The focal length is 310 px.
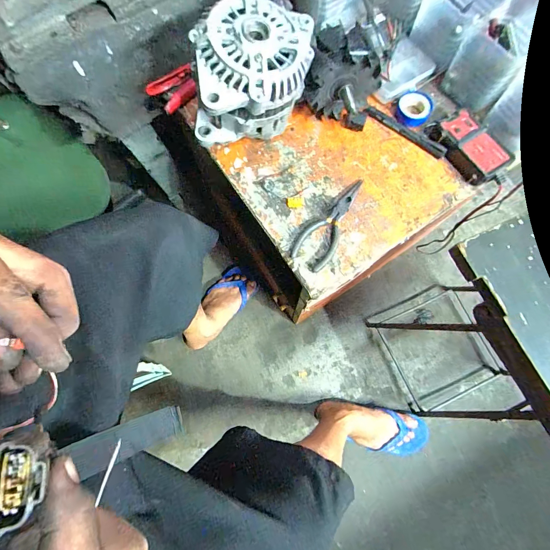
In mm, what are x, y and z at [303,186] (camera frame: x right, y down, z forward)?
(42, -131, 461)

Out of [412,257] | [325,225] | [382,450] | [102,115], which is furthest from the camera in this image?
[412,257]

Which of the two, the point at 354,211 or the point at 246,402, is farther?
the point at 246,402

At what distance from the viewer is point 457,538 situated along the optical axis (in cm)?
79.9

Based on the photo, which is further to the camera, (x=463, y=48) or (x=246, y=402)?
(x=246, y=402)

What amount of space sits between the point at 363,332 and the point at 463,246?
1.726 ft

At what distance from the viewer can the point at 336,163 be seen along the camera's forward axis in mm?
472

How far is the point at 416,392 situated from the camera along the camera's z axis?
2.789 ft

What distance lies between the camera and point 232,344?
2.917 ft

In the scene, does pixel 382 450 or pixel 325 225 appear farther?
pixel 382 450

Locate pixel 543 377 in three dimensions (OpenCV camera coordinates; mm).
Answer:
(317, 121, 369)

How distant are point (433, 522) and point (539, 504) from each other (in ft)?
0.879

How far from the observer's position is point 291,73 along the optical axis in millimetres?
374

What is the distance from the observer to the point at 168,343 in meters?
0.892

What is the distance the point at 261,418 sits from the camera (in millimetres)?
848

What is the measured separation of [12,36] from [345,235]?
523 mm

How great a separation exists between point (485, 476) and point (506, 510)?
0.087 m

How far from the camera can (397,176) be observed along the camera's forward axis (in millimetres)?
462

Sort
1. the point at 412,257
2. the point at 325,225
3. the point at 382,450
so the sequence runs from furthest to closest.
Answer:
the point at 412,257, the point at 382,450, the point at 325,225

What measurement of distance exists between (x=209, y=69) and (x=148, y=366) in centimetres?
70.1

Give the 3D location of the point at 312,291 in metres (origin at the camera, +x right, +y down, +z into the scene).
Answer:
(0.051, 0.023, 0.422)

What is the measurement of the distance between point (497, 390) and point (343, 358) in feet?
1.362

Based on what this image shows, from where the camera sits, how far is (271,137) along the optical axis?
483 mm
